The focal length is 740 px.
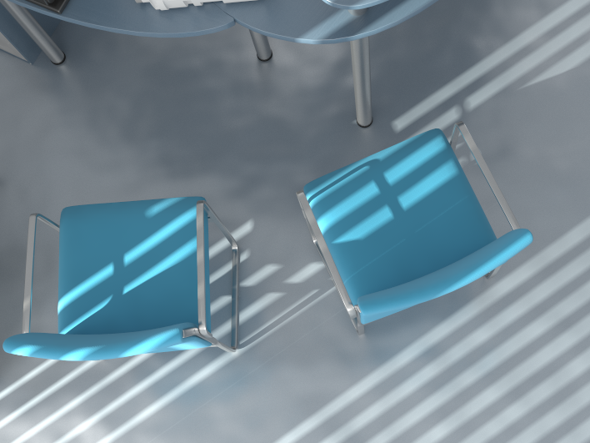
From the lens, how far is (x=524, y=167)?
268 cm

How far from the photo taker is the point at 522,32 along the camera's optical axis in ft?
9.29

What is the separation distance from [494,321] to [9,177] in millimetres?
1911

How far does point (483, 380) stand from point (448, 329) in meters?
0.21

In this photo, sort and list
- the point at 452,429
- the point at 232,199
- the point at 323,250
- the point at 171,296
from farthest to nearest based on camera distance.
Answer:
the point at 232,199, the point at 452,429, the point at 171,296, the point at 323,250

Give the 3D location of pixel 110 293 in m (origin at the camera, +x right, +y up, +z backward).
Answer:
(-0.57, -0.22, -2.31)

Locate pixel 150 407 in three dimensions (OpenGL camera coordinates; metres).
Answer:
(-0.51, -0.65, -2.59)

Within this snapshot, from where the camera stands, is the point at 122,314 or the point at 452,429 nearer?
the point at 122,314

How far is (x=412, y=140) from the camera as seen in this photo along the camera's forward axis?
7.69 feet

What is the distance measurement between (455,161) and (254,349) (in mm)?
957

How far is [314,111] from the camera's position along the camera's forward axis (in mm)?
2837

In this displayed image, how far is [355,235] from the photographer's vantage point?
7.41 feet

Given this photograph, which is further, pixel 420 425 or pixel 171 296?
pixel 420 425

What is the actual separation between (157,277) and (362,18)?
986 mm

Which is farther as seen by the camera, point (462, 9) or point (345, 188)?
point (462, 9)

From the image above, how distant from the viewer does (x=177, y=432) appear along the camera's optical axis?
8.37ft

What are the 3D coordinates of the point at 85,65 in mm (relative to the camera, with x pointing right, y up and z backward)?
(-842, 625, -3012)

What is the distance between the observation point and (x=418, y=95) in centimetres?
281

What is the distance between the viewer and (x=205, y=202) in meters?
2.23

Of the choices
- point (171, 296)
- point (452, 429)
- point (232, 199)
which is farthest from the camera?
point (232, 199)

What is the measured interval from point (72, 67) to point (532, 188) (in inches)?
73.0

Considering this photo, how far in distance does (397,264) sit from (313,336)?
51 centimetres

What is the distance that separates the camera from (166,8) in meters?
2.10
